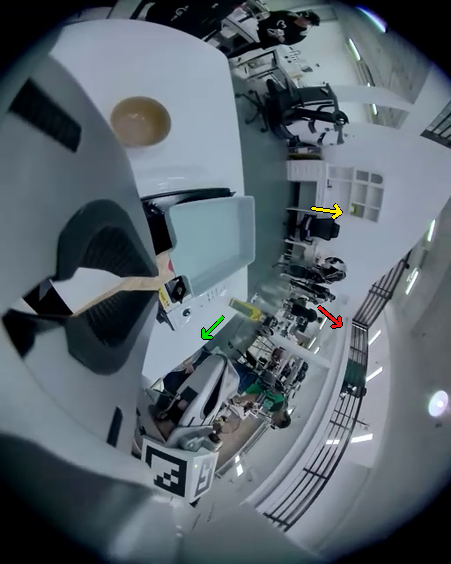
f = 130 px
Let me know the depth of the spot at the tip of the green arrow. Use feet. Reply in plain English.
Close to 1.8 ft.
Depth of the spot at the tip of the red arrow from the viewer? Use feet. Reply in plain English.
Somewhere near 12.0 ft.
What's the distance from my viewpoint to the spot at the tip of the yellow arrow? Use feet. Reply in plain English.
6.8 ft, roughly.
